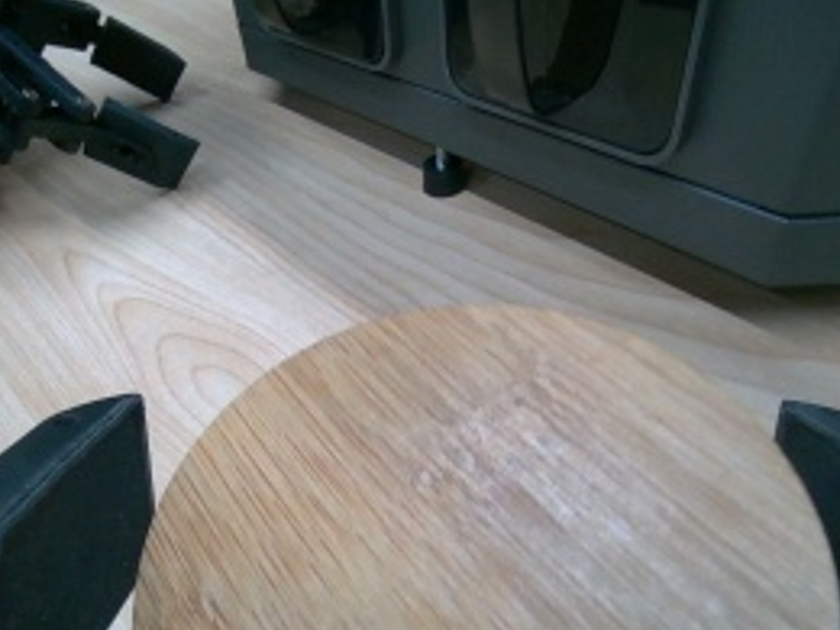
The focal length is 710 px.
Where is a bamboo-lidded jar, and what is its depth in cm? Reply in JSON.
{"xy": [486, 550], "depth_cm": 6.9}
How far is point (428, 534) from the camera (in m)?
0.071
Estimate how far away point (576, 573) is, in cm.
6.7
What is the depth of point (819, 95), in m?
0.149
